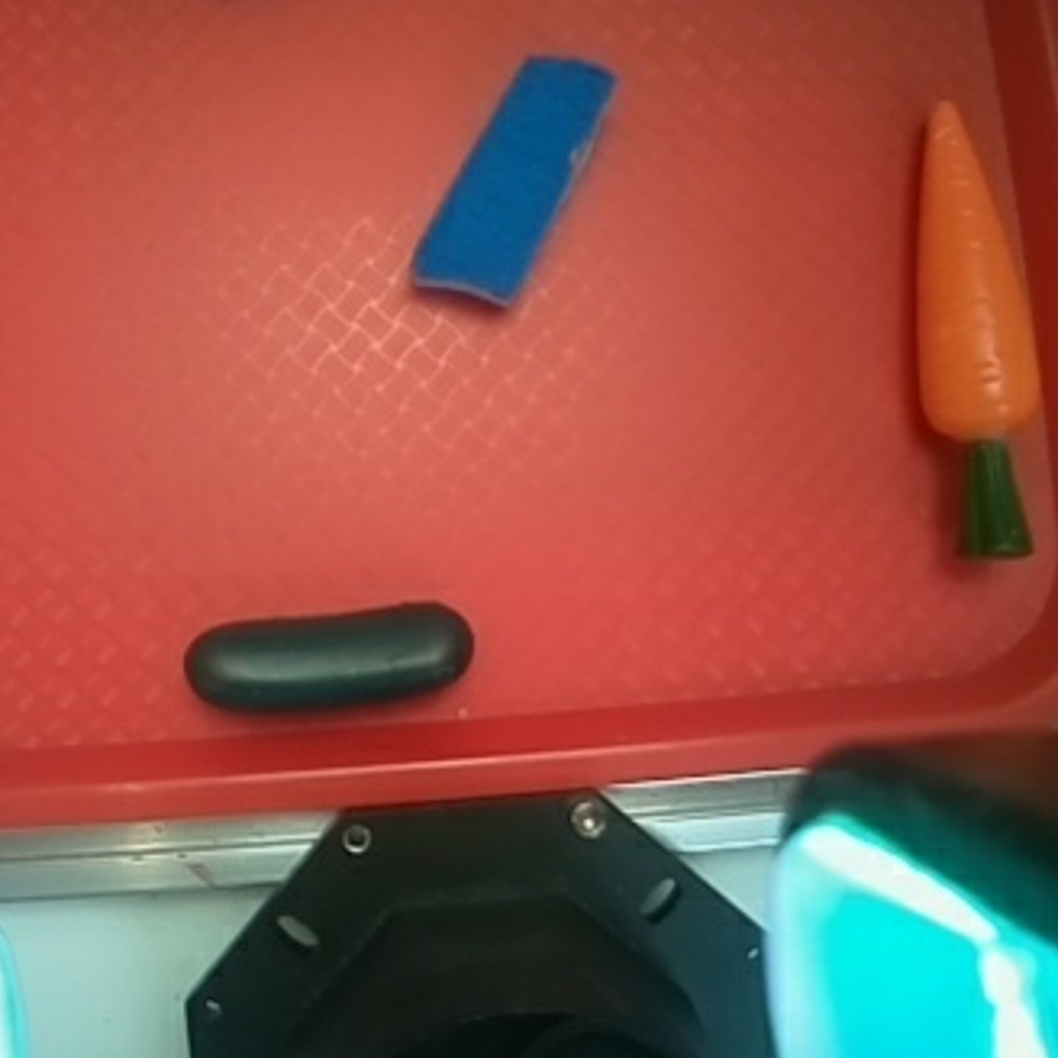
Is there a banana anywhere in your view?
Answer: No, there's no banana.
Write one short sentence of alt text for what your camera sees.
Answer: A toy carrot, a flat blue strip and a dark, rounded oblong object lie spread out on a red tray.
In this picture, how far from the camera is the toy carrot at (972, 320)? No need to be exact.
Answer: About 27 cm
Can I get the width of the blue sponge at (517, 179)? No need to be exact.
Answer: About 3 cm
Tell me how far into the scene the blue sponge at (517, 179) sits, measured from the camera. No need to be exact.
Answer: About 28 cm
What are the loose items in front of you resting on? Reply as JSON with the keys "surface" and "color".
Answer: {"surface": "tray", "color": "red"}
